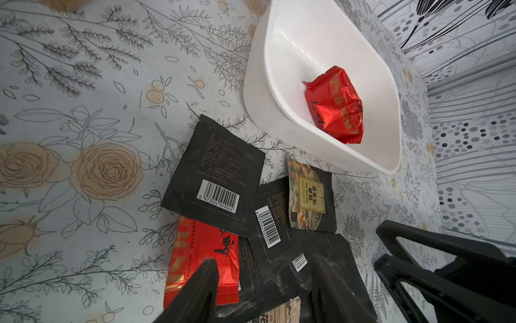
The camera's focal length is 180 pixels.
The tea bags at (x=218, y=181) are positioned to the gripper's left.
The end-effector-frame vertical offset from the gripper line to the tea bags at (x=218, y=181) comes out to 3 millimeters up.
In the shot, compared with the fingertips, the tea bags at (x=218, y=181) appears higher.
